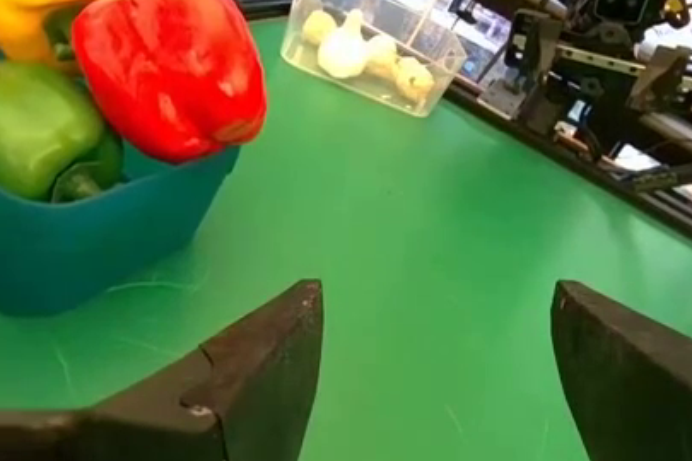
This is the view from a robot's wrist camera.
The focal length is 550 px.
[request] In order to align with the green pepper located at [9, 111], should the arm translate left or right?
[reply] Going by the photo, left.
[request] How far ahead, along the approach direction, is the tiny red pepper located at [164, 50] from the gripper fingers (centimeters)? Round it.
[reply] 14cm more.
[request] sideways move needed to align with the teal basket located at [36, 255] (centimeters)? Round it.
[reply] Roughly 14cm left for the teal basket located at [36, 255].
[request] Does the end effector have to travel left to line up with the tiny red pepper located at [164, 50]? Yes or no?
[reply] yes
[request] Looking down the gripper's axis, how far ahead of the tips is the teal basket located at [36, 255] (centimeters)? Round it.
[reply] 10cm.
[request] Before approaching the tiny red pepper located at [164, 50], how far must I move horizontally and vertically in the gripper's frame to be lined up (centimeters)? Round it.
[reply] To line the gripper up with the tiny red pepper located at [164, 50] in its own frame, it should move 10cm left and 4cm up.
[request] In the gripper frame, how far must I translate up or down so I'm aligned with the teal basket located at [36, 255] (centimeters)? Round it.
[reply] The up/down move of the end effector in its own frame that lines it up with the teal basket located at [36, 255] is 3cm down.
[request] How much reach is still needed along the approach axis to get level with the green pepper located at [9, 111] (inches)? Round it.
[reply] Around 5in to go.
